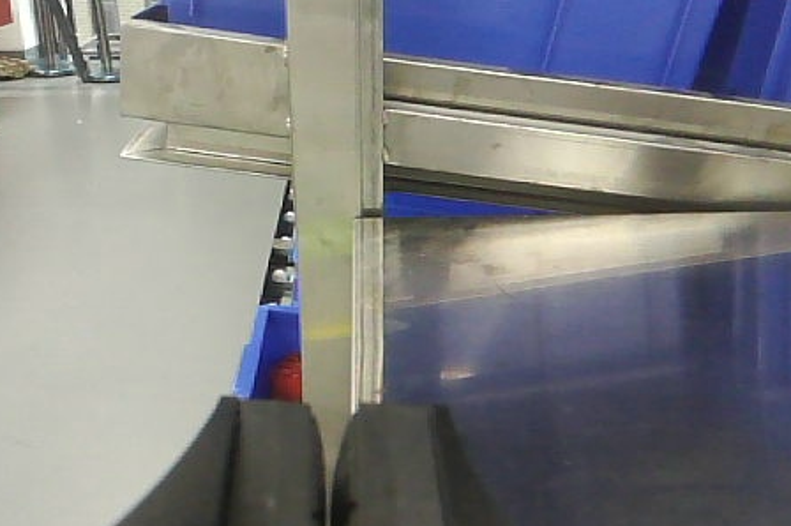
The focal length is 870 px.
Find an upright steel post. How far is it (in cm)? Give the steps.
Position in the image: (336, 150)
Edges: (292, 173), (382, 173)
Size in the image = 382 - 292 = 90 px
Actual size ~ 6.3 cm
Depth = focal length * actual size / size in the image = 870 * 6.3 / 90 = 60.9 cm
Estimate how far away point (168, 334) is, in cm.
195.6
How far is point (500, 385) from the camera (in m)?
0.40
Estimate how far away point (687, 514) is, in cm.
32.3
